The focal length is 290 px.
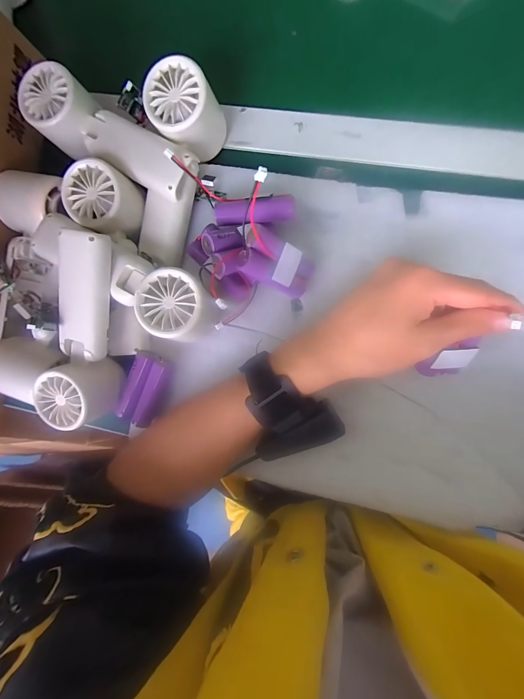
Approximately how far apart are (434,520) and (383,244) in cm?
24.5

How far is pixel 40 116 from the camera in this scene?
245 mm

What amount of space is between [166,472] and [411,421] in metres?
0.220

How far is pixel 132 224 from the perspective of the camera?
261 mm

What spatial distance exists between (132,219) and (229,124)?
13.5cm

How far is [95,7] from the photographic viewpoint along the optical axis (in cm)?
34.9

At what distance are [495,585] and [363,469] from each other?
0.389 feet

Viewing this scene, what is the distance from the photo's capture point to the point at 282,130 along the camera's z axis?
27.4cm

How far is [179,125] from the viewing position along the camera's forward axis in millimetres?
237

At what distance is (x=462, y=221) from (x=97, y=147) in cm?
32.1

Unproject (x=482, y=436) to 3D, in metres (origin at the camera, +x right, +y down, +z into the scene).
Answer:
(0.197, 0.077, 0.256)

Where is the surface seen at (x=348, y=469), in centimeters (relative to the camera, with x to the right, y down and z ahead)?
(7.8, 10.8, 25.9)

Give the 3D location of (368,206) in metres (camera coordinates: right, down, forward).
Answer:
(0.096, -0.128, 0.257)

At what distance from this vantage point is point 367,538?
0.806 feet

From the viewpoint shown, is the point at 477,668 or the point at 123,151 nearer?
the point at 477,668

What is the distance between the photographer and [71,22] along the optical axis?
342 millimetres

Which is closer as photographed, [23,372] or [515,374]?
[515,374]

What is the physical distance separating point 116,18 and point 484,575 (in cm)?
71.1

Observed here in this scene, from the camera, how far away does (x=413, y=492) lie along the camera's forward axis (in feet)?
0.844

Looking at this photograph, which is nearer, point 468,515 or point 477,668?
point 477,668

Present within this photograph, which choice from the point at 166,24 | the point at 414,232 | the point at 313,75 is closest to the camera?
the point at 414,232

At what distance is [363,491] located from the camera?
0.842ft

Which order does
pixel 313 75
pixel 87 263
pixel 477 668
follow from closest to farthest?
pixel 477 668 < pixel 87 263 < pixel 313 75
